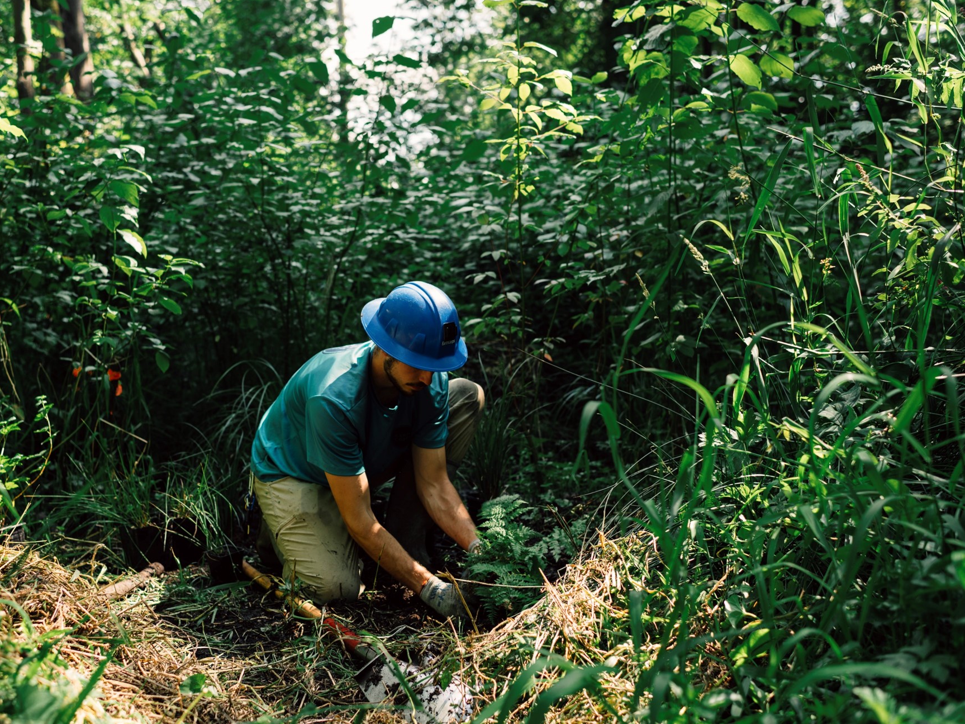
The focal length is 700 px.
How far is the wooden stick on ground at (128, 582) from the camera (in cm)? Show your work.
Edges: (98, 599), (163, 566)
Actual size ≈ 28.1 cm
Apparent size = √((163 − 98)² + (599 − 566)²) = 73 px
Depth = focal length × actual size / apparent size = 700 × 28.1 / 73 = 269.5 cm
